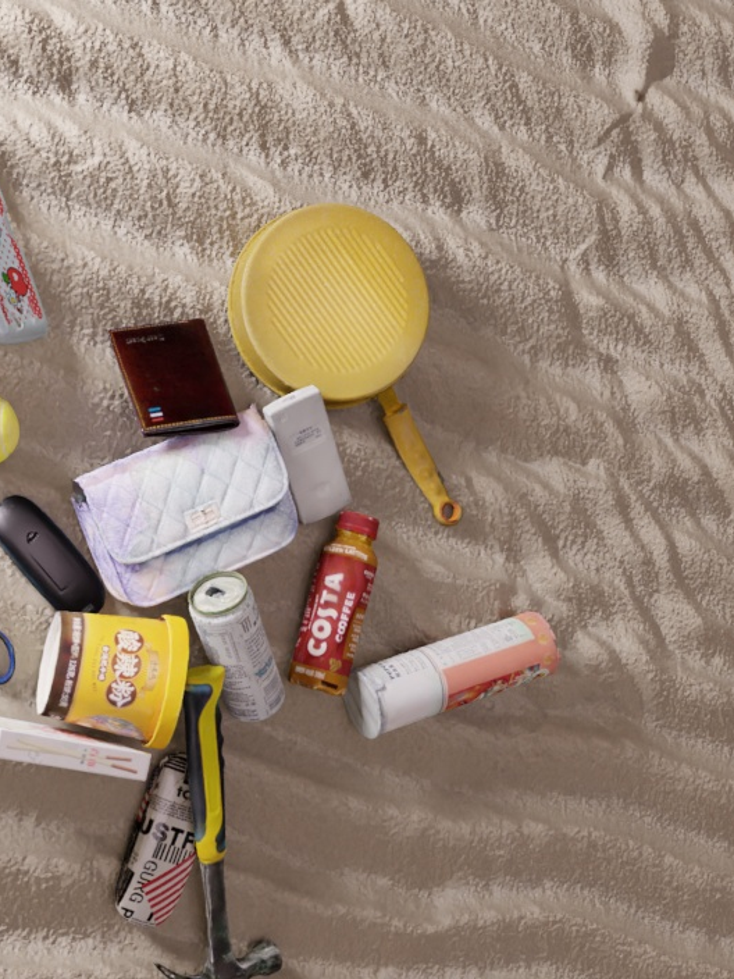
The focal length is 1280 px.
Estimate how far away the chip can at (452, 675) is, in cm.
127.1
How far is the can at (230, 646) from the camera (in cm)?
116.5
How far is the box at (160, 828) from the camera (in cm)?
118.0
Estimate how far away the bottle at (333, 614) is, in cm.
123.2
